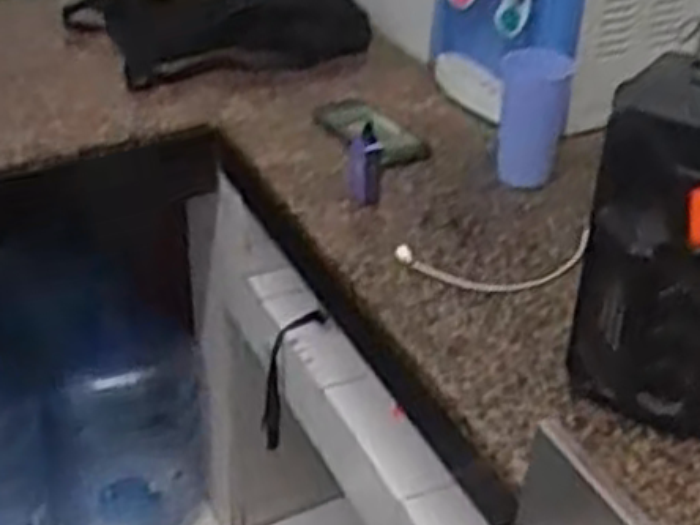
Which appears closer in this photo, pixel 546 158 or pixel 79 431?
pixel 546 158

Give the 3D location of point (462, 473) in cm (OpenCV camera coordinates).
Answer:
(9.5, 17.8, 93.5)

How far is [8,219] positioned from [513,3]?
0.69 m

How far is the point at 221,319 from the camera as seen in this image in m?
1.64

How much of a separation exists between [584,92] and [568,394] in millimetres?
590

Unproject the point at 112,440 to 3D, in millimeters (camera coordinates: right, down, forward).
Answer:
(-375, 281, 1742)

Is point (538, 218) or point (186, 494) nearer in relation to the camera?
point (538, 218)

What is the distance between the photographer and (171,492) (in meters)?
1.82

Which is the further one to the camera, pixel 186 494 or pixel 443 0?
pixel 186 494

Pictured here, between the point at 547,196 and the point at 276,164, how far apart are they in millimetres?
332

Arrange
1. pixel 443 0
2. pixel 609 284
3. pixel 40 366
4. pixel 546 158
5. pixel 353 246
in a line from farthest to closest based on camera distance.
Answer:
pixel 40 366
pixel 443 0
pixel 546 158
pixel 353 246
pixel 609 284

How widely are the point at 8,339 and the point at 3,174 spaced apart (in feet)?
1.30

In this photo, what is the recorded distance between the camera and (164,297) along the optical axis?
65.21 inches

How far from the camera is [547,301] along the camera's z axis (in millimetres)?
1095

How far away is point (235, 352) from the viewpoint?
1.69m

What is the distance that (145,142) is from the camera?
1456mm

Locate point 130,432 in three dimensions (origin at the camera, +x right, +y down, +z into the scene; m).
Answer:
(-0.347, 0.269, 1.743)

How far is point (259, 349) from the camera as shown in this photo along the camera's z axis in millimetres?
1529

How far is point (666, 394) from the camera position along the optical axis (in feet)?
3.04

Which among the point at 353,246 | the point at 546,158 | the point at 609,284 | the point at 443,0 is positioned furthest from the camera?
the point at 443,0

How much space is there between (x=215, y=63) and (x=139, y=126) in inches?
9.20

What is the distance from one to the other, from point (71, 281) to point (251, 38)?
0.46m

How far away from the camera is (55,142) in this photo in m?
1.41
